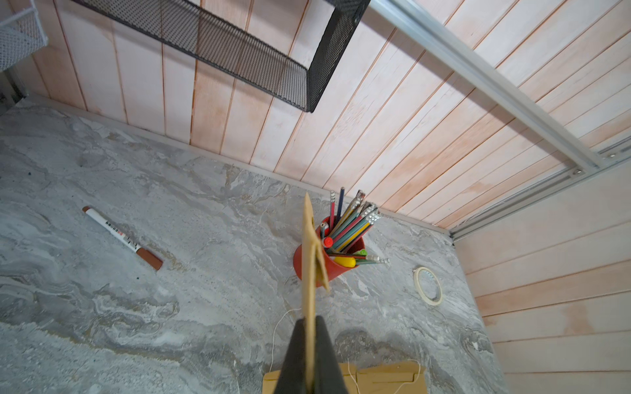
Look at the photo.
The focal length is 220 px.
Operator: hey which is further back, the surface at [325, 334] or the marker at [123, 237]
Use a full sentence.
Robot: Between the surface at [325, 334] and the marker at [123, 237], the greater distance from the camera belongs to the marker at [123, 237].
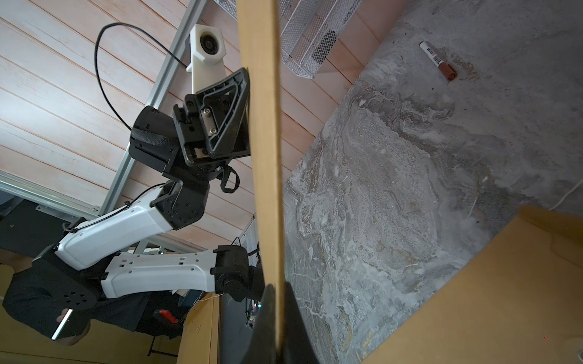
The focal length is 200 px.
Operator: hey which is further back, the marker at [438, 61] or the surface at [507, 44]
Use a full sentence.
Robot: Between the marker at [438, 61] and the surface at [507, 44], the greater distance from the camera belongs to the marker at [438, 61].
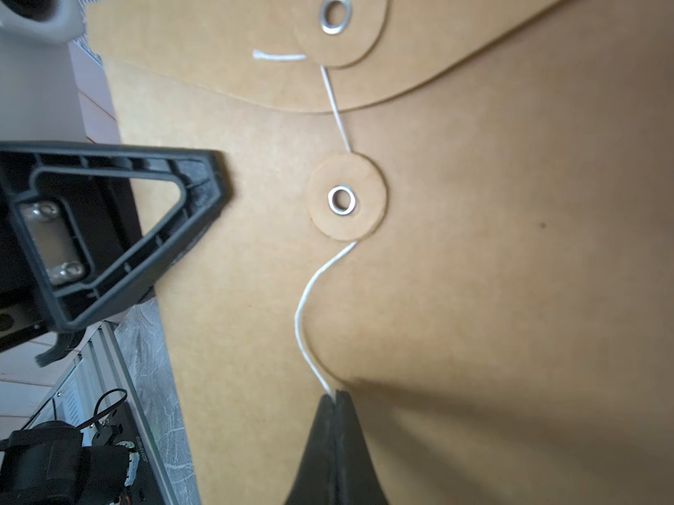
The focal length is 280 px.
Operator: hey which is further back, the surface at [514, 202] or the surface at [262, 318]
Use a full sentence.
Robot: Between the surface at [514, 202] and the surface at [262, 318], the greater distance from the camera belongs to the surface at [262, 318].
